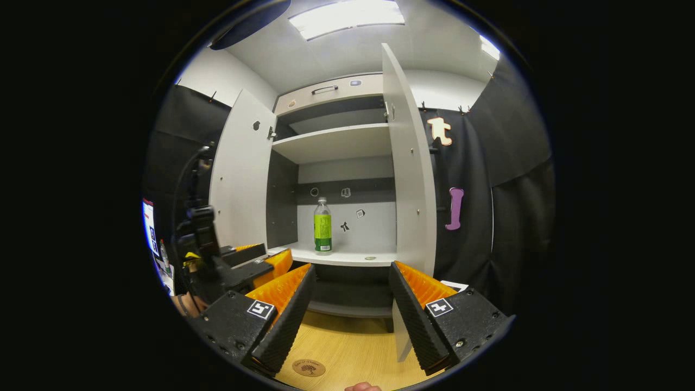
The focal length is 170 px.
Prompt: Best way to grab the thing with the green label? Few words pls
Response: Grip gently around the middle, keep upright

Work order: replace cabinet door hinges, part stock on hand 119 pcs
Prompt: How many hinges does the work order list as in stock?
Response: The work order lists 119 pcs in stock.

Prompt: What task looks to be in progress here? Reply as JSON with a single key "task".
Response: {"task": "reaching into an open cabinet, probably to pick up or place an item on the shelf"}

Prompt: Along the viewing direction, how far away is the spot seen at 323,225? Answer in a sentence.
Response: Its depth is about 61.1 centimetres.

Prompt: what depth is point 306,151 at
Tell me briefly.
Response: 69.8 centimetres from the camera.

Prompt: How far away from the viewer does point 374,327 sit? Tell me briefly.
Response: Estimated at 42.2 centimetres.

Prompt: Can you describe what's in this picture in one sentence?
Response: A fisheye view shows black-and-orange gripper jaws in front of an open white cabinet with a green-labelled bottle on a shelf, and black curtains on either side.

